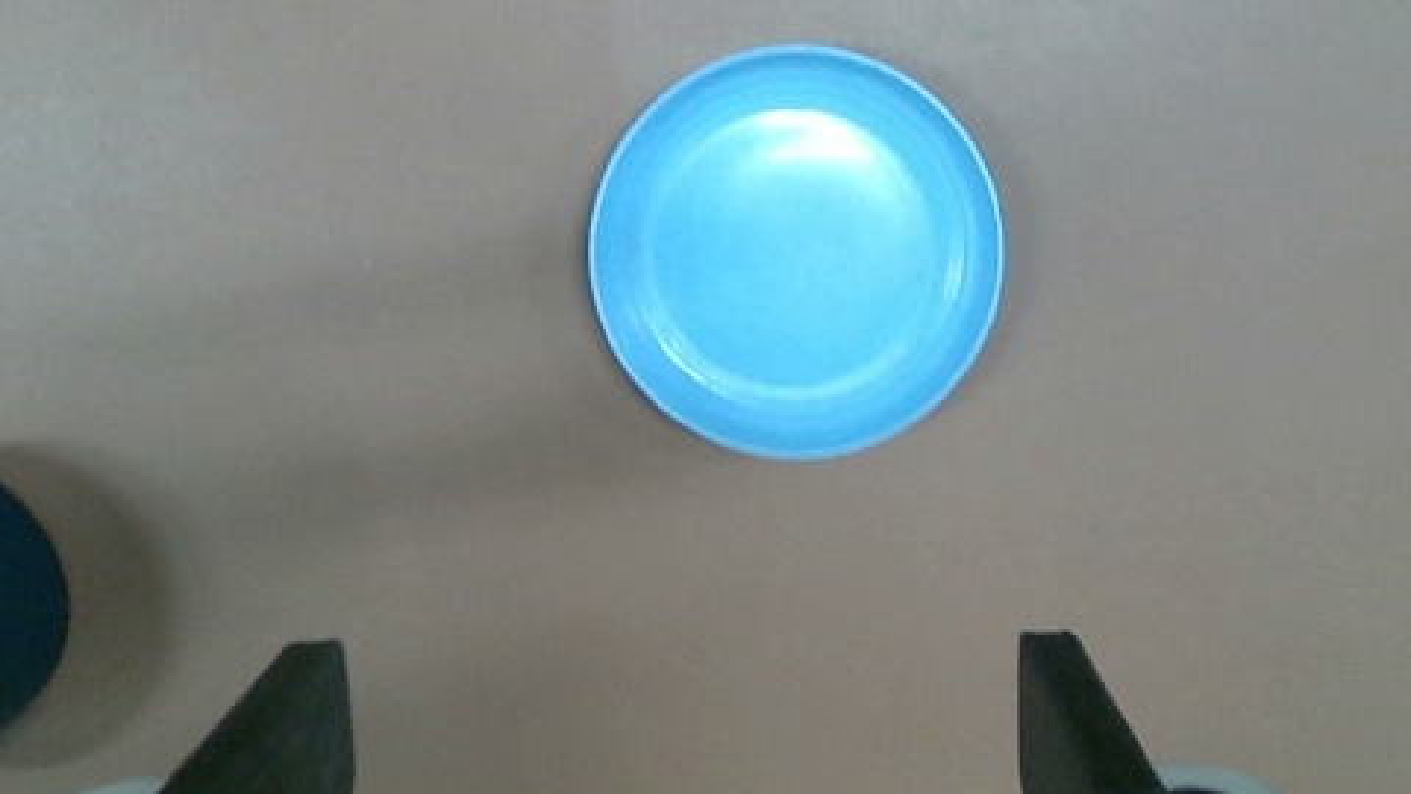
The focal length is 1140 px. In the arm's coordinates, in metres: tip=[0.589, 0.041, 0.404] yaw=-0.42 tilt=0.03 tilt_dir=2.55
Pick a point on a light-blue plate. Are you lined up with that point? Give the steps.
Light-blue plate: pixel (795, 227)
Where the gripper would land: (756, 272)
Error right in the picture ≈ 0.019 m
Error up in the picture ≈ 0.022 m
Picture right, in the arm's axes = (cos(yaw), sin(yaw)) = (cos(-0.42), sin(-0.42)) = (0.913, -0.408)
Picture up, in the arm's axes = (-sin(yaw), cos(yaw)) = (0.408, 0.913)
Move = error right × picture right + error up × picture up = 0.019 × (0.913, -0.408) + 0.022 × (0.408, 0.913) = (0.026, 0.012) m
New position = tip + move = (0.589, 0.041) + (0.026, 0.012) = (0.615, 0.053) m
Distance to move = √(0.026² + 0.012²) = 0.029 m
Lined up (within 0.02 m)? 0.029 ≥ 0.02, so no
